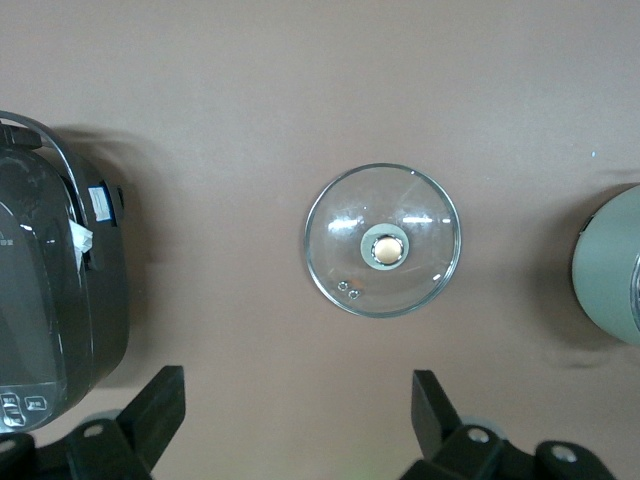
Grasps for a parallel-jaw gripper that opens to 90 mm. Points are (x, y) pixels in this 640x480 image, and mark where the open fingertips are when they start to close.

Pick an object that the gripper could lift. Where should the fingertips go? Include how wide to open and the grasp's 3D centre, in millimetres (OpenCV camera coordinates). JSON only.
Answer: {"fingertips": [[361, 267], [405, 224]], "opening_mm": 89, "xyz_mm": [89, 2, 569]}

